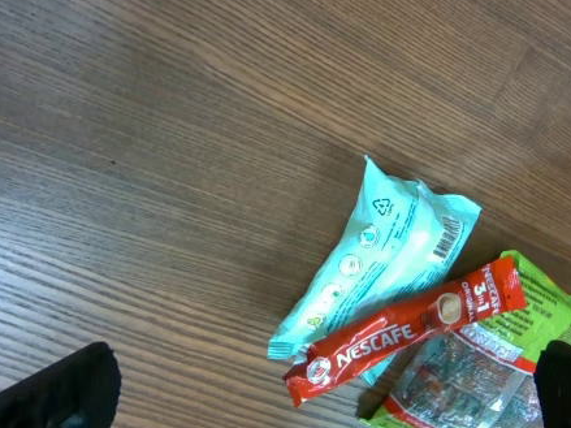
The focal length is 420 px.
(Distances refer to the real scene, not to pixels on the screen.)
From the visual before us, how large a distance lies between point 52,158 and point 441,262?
0.695ft

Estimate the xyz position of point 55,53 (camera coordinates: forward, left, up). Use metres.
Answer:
(0.207, 0.106, 0.074)

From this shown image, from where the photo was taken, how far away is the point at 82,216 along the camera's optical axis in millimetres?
230

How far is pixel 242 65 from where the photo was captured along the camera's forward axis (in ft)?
0.715

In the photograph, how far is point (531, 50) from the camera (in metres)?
0.234

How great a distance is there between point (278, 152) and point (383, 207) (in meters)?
0.064

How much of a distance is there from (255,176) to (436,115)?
0.110 metres

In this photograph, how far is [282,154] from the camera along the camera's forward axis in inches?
9.21

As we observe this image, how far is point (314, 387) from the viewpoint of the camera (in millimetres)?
227

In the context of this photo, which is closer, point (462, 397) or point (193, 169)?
point (193, 169)

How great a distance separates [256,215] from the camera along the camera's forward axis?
0.242 meters

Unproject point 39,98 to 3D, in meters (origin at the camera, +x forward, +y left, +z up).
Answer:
(0.211, 0.115, 0.055)

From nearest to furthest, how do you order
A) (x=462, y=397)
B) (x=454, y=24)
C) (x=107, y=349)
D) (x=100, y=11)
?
(x=107, y=349), (x=100, y=11), (x=454, y=24), (x=462, y=397)

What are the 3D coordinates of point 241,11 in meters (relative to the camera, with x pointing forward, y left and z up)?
(0.211, 0.021, 0.100)

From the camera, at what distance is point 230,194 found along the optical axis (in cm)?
23.7

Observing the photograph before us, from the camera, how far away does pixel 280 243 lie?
24.9 cm

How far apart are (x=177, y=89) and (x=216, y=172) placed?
1.81 inches

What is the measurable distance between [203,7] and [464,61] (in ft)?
0.472

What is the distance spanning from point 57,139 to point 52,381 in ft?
0.554

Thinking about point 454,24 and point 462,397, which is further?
point 462,397

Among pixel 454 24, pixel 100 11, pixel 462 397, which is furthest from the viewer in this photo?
pixel 462 397

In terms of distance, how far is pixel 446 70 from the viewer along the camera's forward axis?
232 mm

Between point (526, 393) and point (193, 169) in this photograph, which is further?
point (526, 393)
